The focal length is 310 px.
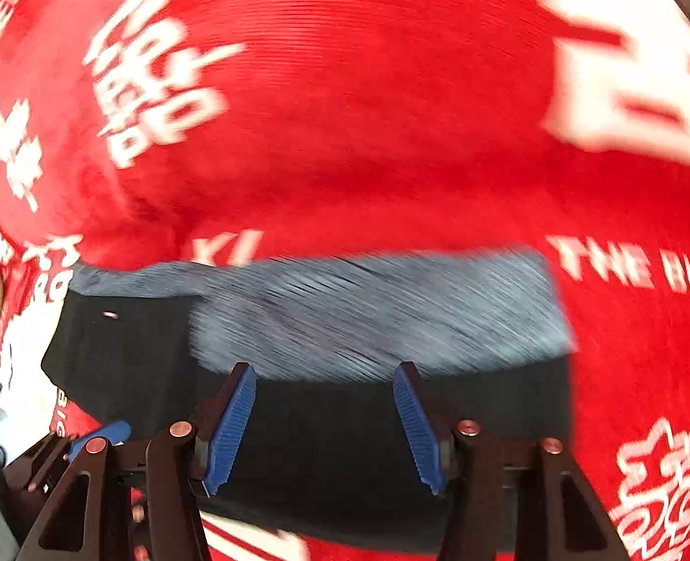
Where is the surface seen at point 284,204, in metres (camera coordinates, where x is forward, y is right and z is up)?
(0.280, -0.056, 0.072)

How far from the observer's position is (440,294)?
19.5 cm

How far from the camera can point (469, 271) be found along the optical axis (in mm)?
194

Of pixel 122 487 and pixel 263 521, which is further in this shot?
pixel 263 521

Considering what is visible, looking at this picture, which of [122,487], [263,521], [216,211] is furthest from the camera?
[216,211]

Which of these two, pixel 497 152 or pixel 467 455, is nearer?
pixel 467 455

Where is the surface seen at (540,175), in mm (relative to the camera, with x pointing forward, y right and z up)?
(202, 159, 85)

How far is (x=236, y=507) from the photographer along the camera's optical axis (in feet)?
0.532

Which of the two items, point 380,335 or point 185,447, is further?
point 380,335

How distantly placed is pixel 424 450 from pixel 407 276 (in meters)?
0.143

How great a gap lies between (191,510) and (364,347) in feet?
0.518

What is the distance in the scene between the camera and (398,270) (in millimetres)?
209

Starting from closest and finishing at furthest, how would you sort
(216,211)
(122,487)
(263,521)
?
1. (122,487)
2. (263,521)
3. (216,211)

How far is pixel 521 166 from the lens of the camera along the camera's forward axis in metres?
0.201

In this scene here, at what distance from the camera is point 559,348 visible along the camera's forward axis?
160 millimetres

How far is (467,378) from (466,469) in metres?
0.120

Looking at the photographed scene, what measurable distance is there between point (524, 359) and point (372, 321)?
0.104m

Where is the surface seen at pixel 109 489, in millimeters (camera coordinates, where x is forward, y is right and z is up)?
(47, -59, -53)

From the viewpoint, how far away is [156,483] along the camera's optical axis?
0.052 m

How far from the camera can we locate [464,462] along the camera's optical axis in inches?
2.51

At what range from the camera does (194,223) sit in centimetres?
32.3

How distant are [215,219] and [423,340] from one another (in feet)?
0.819
